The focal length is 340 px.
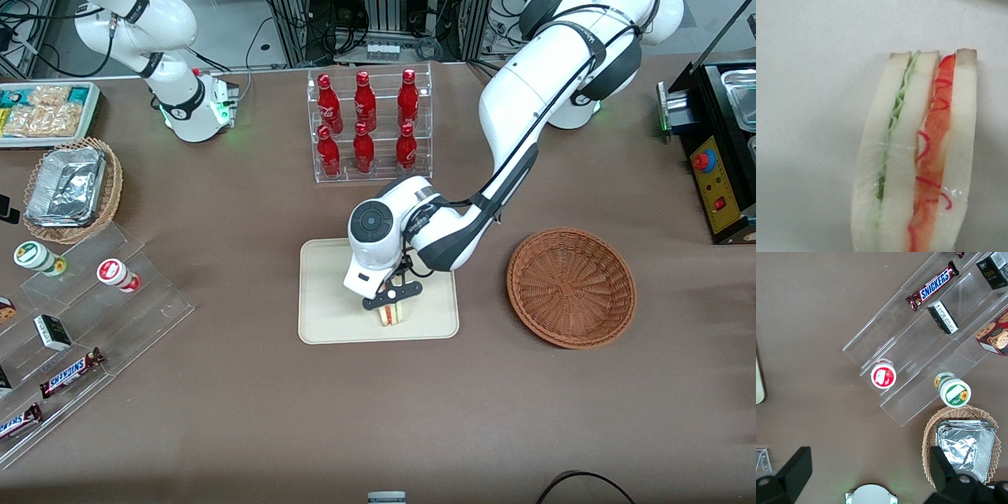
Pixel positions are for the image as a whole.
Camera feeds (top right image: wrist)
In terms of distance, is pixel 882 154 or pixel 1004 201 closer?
pixel 882 154

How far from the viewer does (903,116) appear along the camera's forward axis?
0.136 meters

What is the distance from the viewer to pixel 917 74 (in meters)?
0.150

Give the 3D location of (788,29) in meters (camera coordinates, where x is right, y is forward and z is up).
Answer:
(-0.054, 0.210, 0.056)

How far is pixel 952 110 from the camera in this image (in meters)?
0.136

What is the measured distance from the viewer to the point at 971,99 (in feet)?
0.456

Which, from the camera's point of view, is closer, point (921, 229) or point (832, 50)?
point (921, 229)

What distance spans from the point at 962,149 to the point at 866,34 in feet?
0.340

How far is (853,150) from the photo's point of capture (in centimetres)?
21.5

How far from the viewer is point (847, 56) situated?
0.206m

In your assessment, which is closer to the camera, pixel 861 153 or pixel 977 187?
pixel 861 153

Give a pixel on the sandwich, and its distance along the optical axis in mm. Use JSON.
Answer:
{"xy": [916, 184], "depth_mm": 121}

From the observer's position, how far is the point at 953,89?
14.2 centimetres

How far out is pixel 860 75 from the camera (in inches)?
8.12

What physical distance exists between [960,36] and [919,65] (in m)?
0.053

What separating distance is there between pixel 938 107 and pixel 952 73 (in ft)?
0.072

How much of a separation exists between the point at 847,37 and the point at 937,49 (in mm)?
53

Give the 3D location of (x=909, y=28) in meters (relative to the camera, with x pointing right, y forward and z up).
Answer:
(0.016, 0.197, 0.056)
